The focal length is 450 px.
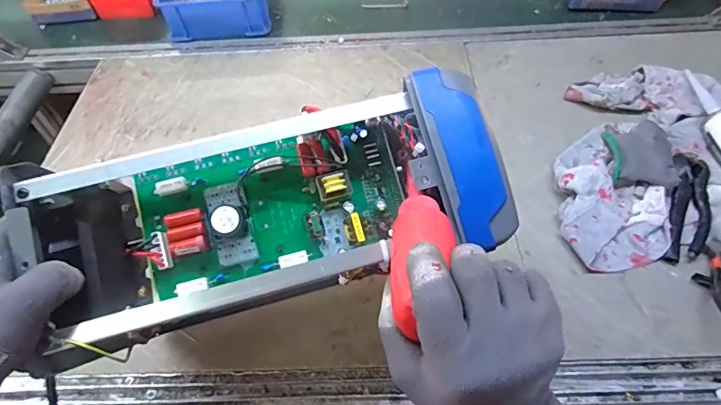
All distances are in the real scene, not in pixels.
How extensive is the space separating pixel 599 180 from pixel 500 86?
27.0 cm

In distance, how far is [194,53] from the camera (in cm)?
90.0

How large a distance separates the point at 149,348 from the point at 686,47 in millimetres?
1030

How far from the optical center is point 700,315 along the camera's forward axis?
532 mm

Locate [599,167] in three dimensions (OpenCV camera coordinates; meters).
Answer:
(0.323, -0.048, 0.612)

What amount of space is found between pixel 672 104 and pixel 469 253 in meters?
0.66

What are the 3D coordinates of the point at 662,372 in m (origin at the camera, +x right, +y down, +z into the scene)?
(0.331, 0.187, 0.502)

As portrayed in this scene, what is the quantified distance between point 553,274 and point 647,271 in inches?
4.66

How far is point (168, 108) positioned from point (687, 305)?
2.681 feet

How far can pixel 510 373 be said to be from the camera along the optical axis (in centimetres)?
22.7

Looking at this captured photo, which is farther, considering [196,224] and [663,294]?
[663,294]

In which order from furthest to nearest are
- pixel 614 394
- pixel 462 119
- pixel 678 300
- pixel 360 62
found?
pixel 360 62 → pixel 678 300 → pixel 614 394 → pixel 462 119

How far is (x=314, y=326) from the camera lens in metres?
0.54

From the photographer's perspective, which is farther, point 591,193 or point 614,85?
point 614,85

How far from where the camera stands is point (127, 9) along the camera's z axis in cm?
95.6

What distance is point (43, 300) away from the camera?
0.938 feet

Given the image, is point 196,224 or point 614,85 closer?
point 196,224

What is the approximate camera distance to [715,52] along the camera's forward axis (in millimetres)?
837

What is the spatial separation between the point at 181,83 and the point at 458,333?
2.540 feet

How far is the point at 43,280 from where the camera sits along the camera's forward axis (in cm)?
29.3

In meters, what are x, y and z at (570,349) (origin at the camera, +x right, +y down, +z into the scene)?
(0.235, 0.164, 0.512)

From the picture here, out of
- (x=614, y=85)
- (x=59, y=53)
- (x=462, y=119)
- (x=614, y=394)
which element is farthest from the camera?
(x=59, y=53)

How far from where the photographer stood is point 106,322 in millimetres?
315
